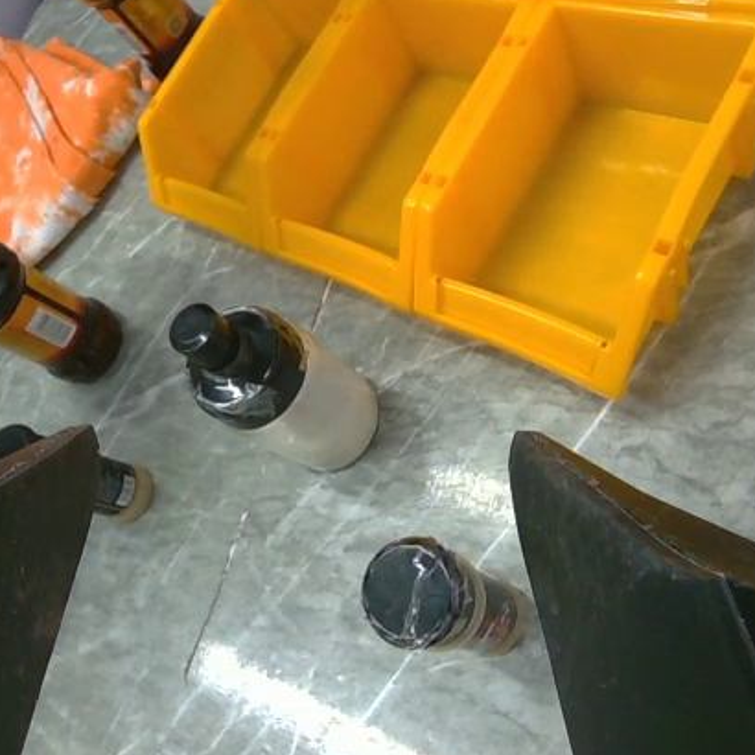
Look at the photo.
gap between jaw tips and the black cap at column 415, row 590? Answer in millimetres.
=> Looks like 146 millimeters.
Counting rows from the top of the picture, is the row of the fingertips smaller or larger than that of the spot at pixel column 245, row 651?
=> The row number is smaller for the fingertips.
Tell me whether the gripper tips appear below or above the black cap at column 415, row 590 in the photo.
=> In the photo, the gripper tips are above the black cap at column 415, row 590.
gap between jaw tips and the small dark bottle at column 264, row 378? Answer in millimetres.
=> Looks like 189 millimeters.
